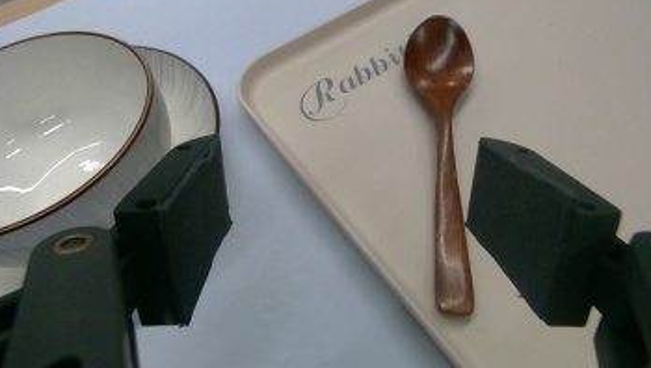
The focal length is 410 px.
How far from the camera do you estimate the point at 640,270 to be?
65 mm

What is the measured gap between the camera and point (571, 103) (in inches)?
9.00

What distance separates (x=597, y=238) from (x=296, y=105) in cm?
19.9

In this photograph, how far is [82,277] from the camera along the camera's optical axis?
63 mm

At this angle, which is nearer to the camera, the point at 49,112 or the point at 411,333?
the point at 411,333

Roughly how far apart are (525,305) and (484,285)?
0.058 feet

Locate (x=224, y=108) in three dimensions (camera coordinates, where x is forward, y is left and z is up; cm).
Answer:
(26.1, 6.6, 4.9)

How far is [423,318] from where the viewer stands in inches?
6.48

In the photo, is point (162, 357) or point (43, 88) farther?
point (43, 88)

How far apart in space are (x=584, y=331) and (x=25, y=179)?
277 millimetres

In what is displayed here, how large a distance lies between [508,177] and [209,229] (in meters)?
0.071

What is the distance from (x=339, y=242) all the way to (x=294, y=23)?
18.8 centimetres

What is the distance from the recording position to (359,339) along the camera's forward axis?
0.173 metres

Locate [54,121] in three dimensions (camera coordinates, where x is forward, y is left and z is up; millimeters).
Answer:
(215, 146, 34)

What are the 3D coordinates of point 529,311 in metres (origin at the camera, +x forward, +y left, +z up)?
(0.170, -0.085, -0.053)

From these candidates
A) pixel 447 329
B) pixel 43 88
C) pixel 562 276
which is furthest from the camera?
pixel 43 88

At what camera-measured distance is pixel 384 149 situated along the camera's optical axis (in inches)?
8.87

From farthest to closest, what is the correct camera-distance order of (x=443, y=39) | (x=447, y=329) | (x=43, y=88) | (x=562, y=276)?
(x=443, y=39)
(x=43, y=88)
(x=447, y=329)
(x=562, y=276)

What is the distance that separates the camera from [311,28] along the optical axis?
0.908 ft

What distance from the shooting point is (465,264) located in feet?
0.592

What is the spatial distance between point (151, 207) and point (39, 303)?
0.079ft

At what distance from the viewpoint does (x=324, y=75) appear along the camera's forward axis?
26.5 centimetres

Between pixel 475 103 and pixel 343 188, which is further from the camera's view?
pixel 475 103
